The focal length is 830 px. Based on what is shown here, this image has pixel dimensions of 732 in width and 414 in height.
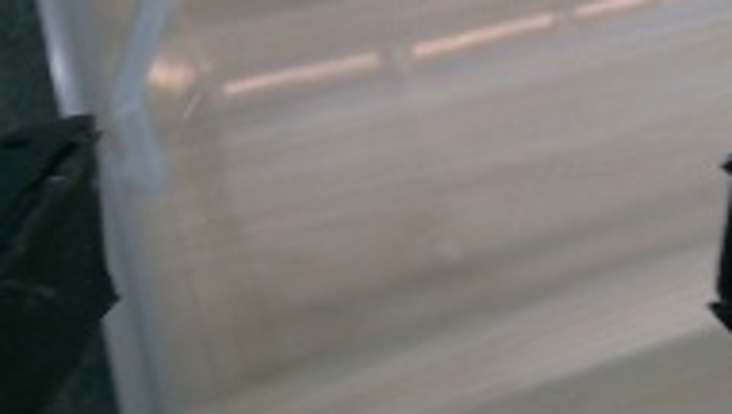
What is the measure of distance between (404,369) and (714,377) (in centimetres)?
8.7

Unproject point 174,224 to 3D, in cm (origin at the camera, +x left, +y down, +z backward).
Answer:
(5.4, 0.5, -23.6)

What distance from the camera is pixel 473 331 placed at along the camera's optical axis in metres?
0.236

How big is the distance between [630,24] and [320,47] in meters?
0.100

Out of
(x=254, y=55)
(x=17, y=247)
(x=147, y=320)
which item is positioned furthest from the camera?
(x=254, y=55)

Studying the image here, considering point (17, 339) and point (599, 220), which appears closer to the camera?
point (17, 339)

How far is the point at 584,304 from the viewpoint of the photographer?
24.1cm

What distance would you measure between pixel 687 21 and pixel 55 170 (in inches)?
9.26

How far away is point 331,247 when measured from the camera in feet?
0.782

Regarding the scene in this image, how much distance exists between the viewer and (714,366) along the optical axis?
24.0 cm

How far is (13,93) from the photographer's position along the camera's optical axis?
900 mm

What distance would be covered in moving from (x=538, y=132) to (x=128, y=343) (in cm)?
13.3

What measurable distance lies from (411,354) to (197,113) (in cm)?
9.3

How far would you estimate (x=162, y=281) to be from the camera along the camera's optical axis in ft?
0.761

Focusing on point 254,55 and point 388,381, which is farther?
point 254,55

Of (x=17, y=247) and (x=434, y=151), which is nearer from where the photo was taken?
(x=17, y=247)

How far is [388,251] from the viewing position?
0.786 feet

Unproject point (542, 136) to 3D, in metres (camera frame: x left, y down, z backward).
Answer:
(-0.053, -0.022, -0.252)

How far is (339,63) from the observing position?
0.828ft

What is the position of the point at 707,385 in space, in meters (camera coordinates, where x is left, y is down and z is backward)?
(-0.095, 0.049, -0.239)

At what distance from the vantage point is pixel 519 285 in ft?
0.789

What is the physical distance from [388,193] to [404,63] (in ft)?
0.138

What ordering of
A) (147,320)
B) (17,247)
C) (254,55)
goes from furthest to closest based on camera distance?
(254,55)
(147,320)
(17,247)
